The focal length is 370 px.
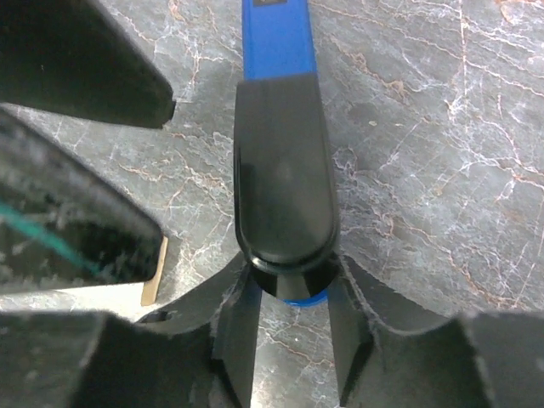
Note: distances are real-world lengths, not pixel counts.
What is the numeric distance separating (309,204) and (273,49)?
0.225 feet

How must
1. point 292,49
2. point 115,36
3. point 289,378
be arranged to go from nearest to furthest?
point 115,36 → point 292,49 → point 289,378

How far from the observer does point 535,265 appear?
6.06 inches

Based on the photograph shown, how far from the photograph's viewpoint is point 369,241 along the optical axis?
0.165 metres

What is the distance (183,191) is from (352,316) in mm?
116

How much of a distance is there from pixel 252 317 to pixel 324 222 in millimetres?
46

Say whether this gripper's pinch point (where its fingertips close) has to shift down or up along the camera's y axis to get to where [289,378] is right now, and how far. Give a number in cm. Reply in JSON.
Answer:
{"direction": "down", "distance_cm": 6.0}

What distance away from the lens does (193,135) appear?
0.184 metres

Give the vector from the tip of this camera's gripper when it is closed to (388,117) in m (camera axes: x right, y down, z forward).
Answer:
(0.047, -0.059, 0.024)

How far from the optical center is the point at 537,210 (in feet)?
0.516

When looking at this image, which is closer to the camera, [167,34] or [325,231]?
[325,231]

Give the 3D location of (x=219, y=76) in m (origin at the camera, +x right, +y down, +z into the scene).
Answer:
(-0.026, -0.064, 0.187)

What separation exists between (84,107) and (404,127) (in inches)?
5.24

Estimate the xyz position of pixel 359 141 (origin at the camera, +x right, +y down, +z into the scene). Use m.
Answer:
(0.042, -0.030, 0.173)

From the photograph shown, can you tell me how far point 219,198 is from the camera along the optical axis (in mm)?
177

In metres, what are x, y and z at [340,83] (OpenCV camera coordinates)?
(0.034, -0.059, 0.178)

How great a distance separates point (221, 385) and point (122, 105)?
0.247 ft

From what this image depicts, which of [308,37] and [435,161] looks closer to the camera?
[308,37]

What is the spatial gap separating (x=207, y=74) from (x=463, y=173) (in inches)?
5.26

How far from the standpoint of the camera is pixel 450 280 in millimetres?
158

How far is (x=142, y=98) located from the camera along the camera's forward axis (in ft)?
0.333

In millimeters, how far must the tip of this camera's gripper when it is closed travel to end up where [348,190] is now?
41

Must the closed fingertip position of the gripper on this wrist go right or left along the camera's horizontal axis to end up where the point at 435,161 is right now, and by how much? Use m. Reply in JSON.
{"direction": "right", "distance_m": 0.067}

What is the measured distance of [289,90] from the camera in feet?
0.372

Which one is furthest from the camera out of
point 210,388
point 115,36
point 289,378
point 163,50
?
point 163,50

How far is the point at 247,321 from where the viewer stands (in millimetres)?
113

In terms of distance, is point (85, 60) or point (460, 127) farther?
point (460, 127)
